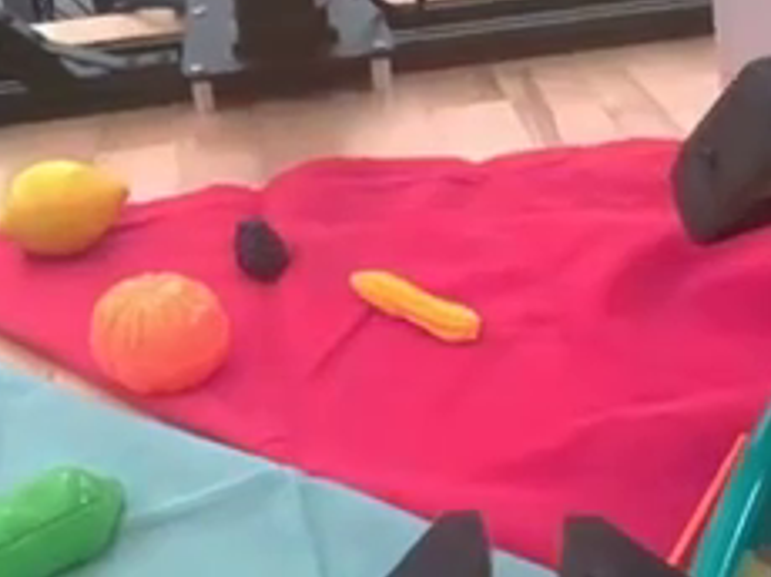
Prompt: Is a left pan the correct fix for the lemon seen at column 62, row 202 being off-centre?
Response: Yes

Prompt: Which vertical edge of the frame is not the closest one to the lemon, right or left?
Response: Right

